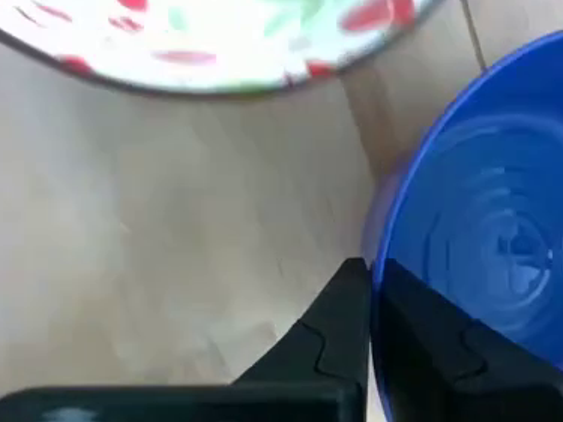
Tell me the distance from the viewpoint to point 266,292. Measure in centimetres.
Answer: 14.7
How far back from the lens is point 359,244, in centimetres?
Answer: 14.7
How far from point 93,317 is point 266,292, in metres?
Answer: 0.049
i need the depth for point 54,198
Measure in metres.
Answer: 0.140
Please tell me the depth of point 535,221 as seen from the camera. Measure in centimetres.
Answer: 14.1
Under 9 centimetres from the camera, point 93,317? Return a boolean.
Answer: false
